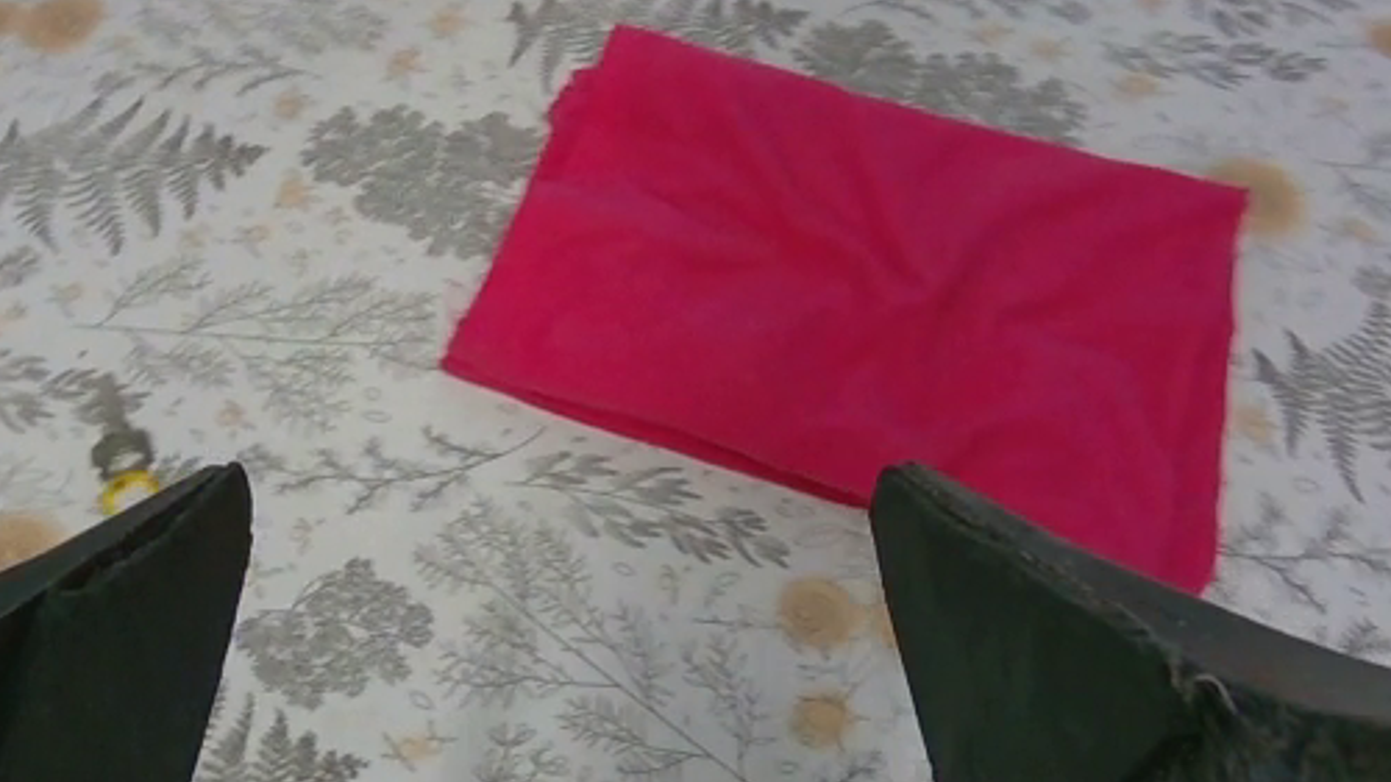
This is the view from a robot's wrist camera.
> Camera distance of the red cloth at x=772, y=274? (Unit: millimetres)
I'd say 458 mm.
